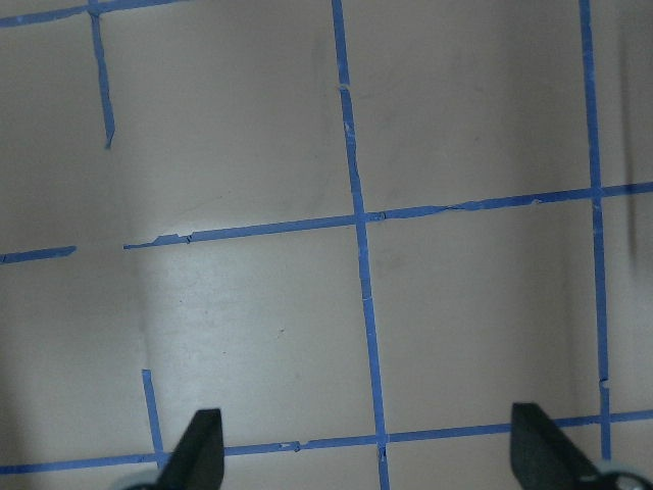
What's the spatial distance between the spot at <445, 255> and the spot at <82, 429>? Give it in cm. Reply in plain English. The real-world distance between the spot at <445, 255> and the spot at <82, 429> is approximately 44.2 cm.
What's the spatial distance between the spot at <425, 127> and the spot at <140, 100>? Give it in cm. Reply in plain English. The real-world distance between the spot at <425, 127> and the spot at <140, 100> is approximately 29.1 cm.
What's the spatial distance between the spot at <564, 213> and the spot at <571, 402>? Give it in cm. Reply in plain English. The real-world distance between the spot at <564, 213> and the spot at <571, 402> is approximately 20.1 cm.
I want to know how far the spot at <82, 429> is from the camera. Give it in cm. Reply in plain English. Looking through the camera, the spot at <82, 429> is about 52.8 cm away.
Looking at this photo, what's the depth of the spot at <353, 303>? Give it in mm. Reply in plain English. The distance from the camera to the spot at <353, 303> is 499 mm.
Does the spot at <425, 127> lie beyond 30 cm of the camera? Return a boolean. True
